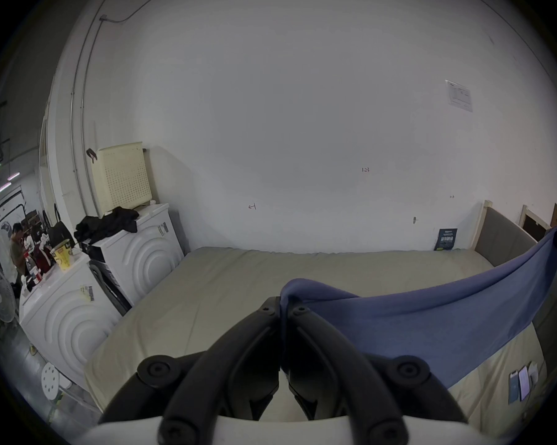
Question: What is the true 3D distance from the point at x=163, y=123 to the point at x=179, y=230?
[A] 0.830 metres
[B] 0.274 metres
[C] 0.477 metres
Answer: [A]

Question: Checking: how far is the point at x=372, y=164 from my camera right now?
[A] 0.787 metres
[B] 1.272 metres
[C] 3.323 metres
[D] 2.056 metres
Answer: [A]

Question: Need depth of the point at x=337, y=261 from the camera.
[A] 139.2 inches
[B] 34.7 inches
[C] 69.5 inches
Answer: [B]

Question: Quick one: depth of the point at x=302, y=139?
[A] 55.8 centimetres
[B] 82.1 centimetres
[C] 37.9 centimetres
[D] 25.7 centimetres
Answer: [B]

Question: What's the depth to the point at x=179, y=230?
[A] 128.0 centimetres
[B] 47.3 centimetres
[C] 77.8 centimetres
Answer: [A]

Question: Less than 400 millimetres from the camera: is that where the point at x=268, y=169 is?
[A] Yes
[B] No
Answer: [B]

